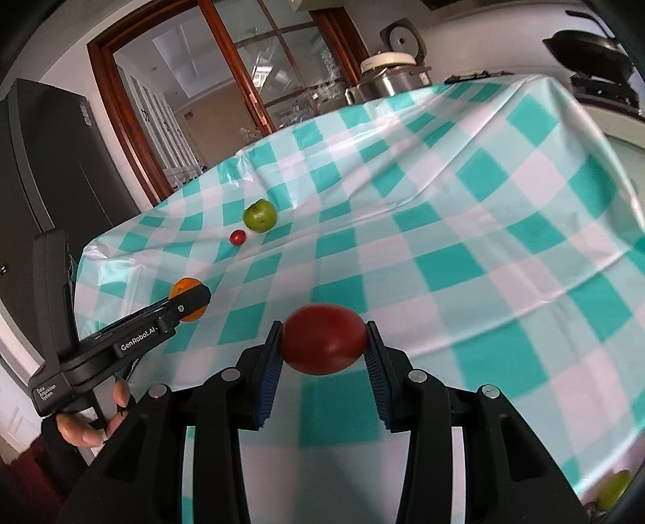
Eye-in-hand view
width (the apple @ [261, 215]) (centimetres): 6.4
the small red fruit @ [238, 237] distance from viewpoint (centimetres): 47.4
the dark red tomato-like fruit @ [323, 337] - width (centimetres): 4.0
